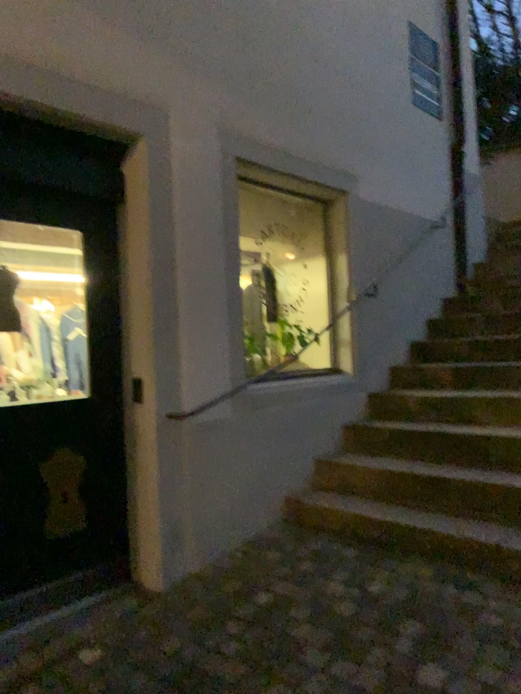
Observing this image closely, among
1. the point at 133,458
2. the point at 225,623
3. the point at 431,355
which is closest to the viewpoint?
the point at 225,623

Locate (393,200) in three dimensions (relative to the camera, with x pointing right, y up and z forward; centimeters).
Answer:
(102, 105, 438)

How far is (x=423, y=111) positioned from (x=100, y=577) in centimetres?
436

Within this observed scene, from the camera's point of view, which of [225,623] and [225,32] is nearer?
[225,623]

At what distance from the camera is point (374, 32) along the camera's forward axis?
4262 millimetres

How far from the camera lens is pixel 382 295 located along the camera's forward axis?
4.20 m

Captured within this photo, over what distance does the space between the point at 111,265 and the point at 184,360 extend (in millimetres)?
582

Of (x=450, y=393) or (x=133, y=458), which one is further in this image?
(x=450, y=393)

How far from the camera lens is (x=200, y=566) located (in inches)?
111

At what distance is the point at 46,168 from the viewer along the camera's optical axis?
97.4 inches

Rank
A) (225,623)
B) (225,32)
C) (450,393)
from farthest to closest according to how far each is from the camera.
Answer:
(450,393), (225,32), (225,623)

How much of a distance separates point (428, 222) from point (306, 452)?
2473mm

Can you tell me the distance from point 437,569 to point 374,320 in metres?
1.95

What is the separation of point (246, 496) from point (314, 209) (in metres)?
2.12

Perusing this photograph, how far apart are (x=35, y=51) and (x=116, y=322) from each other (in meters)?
1.19

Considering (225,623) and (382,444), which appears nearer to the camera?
(225,623)

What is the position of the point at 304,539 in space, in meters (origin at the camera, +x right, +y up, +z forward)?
(0.24, -1.06, 3.05)

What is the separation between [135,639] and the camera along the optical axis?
92.3 inches

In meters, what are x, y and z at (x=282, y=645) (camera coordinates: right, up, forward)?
(0.09, -1.14, 2.16)

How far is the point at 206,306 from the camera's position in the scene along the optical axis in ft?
9.51

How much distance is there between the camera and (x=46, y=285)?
14.9 ft

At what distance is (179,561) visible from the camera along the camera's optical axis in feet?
8.97

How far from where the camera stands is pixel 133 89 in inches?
104
